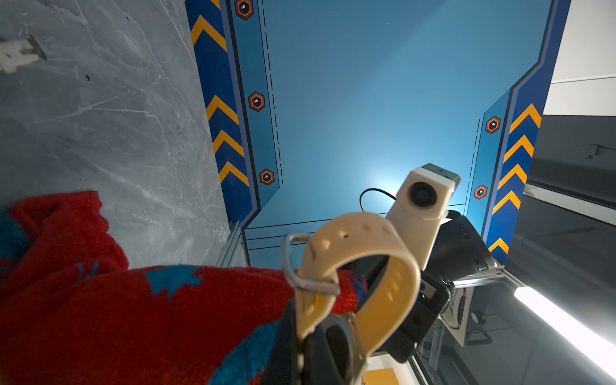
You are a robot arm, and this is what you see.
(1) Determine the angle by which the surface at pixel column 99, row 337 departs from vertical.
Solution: Around 7°
